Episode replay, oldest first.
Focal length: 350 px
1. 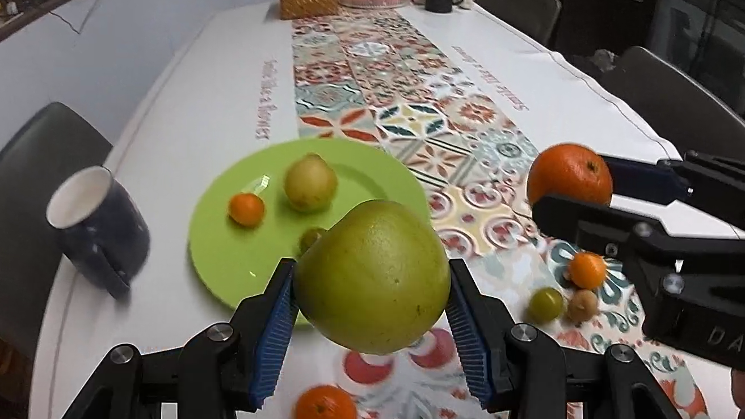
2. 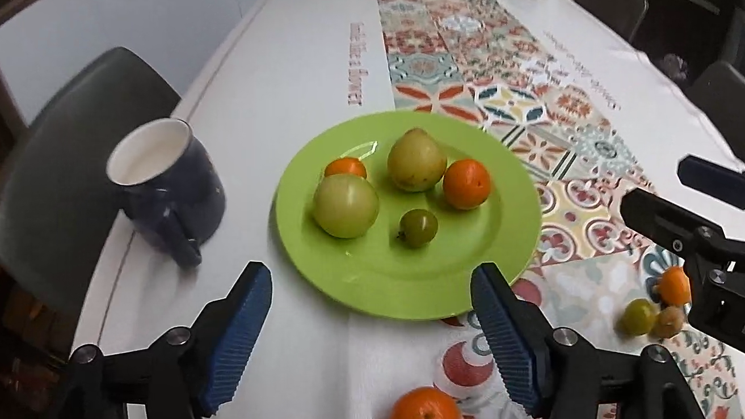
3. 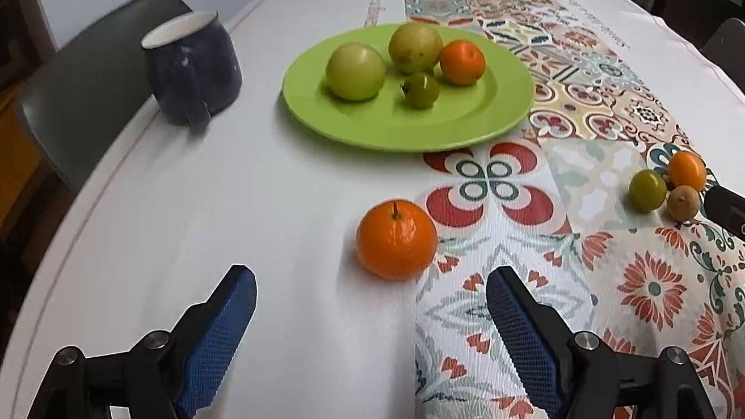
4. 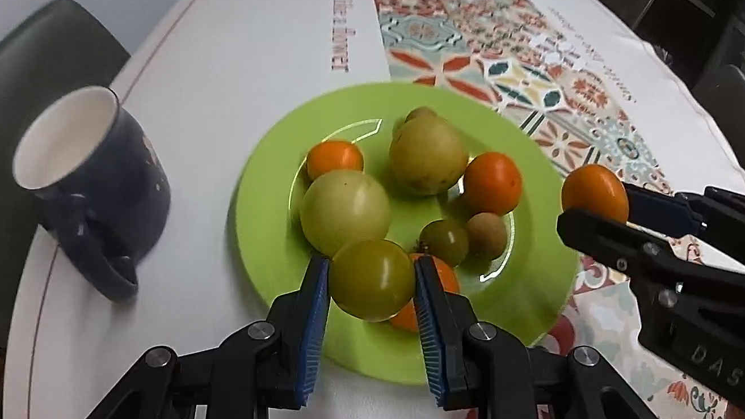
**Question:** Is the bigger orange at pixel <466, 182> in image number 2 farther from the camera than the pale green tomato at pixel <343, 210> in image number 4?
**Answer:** Yep

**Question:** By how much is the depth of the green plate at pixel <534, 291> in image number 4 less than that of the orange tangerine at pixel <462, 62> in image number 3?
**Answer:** 3.7 in

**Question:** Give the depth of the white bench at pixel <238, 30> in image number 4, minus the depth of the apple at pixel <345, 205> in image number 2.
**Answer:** 4.5 in

